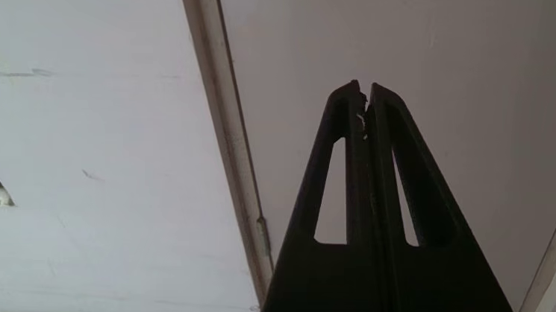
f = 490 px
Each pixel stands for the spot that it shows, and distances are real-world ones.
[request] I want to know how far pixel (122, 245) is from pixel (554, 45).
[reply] Around 31.3 inches
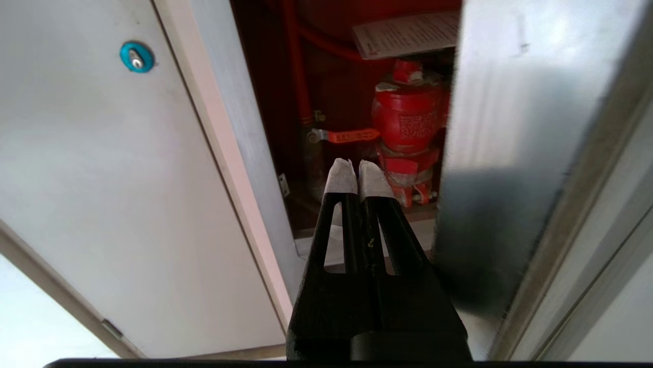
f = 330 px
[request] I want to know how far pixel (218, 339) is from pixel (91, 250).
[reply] Around 20.7 inches
